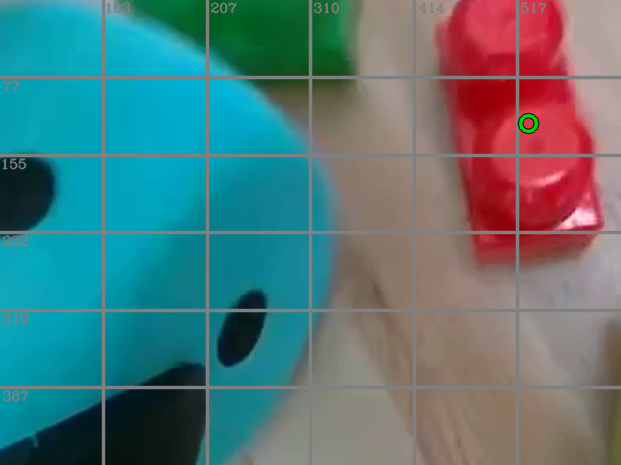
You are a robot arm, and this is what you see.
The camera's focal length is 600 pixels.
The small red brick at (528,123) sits 6.3 cm from the gripper's fingertips.
